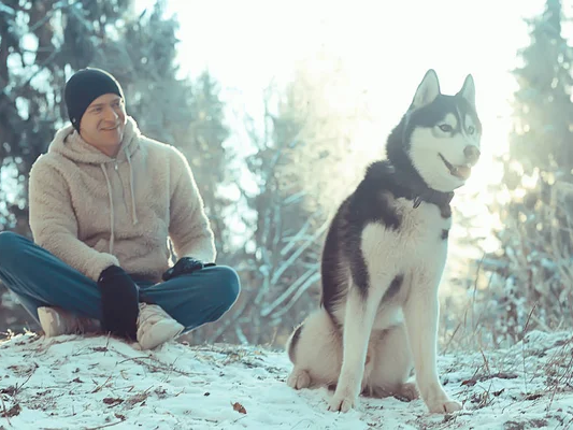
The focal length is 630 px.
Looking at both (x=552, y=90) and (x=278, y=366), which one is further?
(x=552, y=90)

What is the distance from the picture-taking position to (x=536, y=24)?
16430mm

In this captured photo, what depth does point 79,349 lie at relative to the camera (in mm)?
3358

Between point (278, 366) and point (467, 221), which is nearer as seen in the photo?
point (278, 366)

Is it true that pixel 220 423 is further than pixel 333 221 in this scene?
No

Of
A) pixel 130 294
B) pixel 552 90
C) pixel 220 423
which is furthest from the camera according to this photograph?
pixel 552 90

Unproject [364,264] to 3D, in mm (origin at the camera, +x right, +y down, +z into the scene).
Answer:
(333, 212, 2688)

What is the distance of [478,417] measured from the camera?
235 centimetres

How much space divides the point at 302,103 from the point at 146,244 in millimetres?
11034

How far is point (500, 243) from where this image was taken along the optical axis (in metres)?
10.4

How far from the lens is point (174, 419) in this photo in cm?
227

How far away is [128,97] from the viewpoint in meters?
15.2

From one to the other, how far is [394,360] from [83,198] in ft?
7.02

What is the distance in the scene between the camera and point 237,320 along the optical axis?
14.6 m

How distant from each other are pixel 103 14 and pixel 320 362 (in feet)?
41.9

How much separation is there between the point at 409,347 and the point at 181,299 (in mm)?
1475

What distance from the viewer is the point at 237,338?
14.5 m

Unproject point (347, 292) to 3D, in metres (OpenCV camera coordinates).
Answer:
(0.27, 0.35, 2.84)

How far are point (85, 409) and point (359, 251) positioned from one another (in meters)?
1.27

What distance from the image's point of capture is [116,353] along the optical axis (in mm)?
3341

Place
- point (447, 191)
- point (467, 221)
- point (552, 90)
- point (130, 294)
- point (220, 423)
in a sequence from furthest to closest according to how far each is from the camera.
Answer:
point (552, 90) → point (467, 221) → point (130, 294) → point (447, 191) → point (220, 423)

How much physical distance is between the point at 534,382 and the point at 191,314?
6.51 ft

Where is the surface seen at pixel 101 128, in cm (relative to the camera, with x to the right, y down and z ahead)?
(-115, -54, 395)
